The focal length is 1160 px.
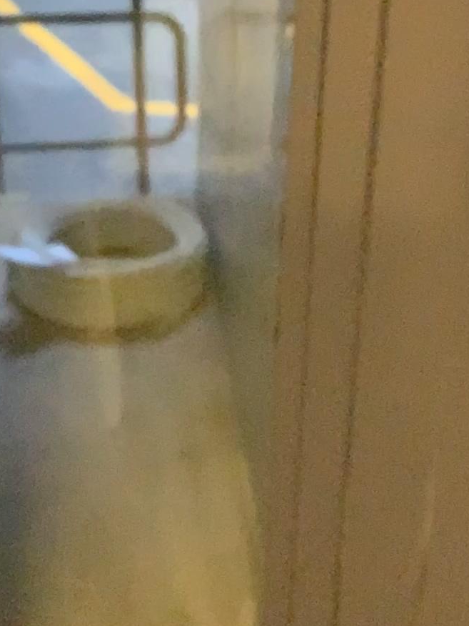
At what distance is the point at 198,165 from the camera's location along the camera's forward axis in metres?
2.59

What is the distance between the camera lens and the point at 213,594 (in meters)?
2.04

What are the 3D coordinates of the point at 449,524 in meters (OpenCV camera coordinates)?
(0.18, 0.17, 0.96)

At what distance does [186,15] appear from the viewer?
87.4 inches

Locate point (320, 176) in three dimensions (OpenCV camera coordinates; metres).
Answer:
(0.06, -0.09, 0.80)

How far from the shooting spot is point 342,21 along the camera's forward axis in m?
0.74

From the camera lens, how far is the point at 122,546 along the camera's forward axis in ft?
6.99

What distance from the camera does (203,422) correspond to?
2.45 meters

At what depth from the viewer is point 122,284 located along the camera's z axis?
2.28 metres

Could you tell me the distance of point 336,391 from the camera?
89 cm

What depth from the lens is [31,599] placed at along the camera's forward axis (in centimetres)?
201
